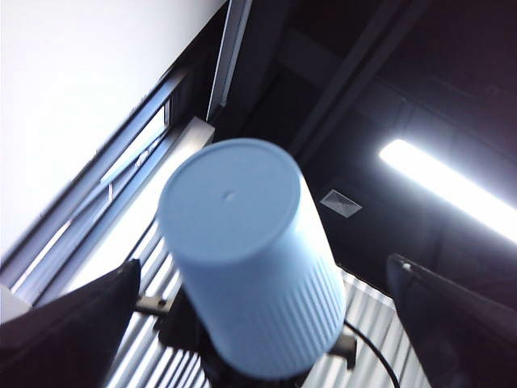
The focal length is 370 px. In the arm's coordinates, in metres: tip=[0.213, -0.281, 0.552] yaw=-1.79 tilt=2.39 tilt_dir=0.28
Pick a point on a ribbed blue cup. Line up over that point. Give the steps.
Ribbed blue cup: pixel (241, 226)
Going straight down, the gripper lands at: (264, 268)
Error right in the picture ≈ -0.014 m
Error up in the picture ≈ -0.006 m, ignoring height (the point only appears above the landing spot because of the viewpoint)
Picture right, in the arm's axes = (cos(yaw), sin(yaw)) = (cos(-1.79), sin(-1.79)) = (-0.217, -0.976)
Picture up, in the arm's axes = (-sin(yaw), cos(yaw)) = (0.976, -0.217)
Move = error right · picture right + error up · picture up = -0.014 · (-0.217, -0.976) + (-0.006) · (0.976, -0.217) = (-0.003, 0.015) m
Goal = tip + move = (0.213, -0.281) + (-0.003, 0.015) = (0.210, -0.266) m
Distance to move = √((-0.003)² + 0.015²) = 0.015 m
Lined up before moving (within 0.02 m)? 0.015 < 0.02, so yes
